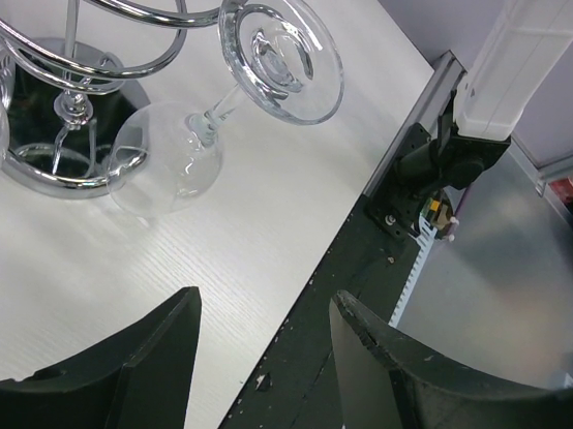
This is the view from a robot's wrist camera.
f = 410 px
Prompt: Moving at the same steady speed straight from the camera, which could the gripper reach last, the black strip at pixel (281, 426) or the stem at pixel (206, 124)?
Response: The black strip.

Prompt: With depth measured from the camera, does `depth(the black strip at pixel (281, 426)) > depth(the stem at pixel (206, 124))` hold?
Response: Yes.

